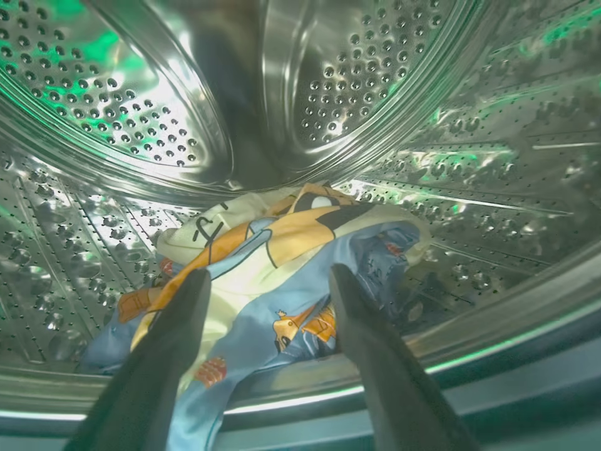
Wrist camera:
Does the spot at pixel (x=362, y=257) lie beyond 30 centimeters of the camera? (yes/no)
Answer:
No.
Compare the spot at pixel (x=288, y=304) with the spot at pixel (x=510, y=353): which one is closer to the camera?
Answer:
The spot at pixel (x=510, y=353).
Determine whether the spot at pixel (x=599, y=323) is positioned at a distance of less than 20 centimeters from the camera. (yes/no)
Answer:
Yes.
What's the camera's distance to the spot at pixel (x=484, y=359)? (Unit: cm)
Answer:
Approx. 12.1 centimeters.
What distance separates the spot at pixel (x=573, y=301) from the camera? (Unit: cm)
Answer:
Approx. 10.7 centimeters.
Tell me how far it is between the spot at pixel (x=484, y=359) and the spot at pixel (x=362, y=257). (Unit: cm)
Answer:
Approx. 8.8 centimeters.
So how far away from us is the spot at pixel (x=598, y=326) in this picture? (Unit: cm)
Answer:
Approx. 10.0 centimeters.
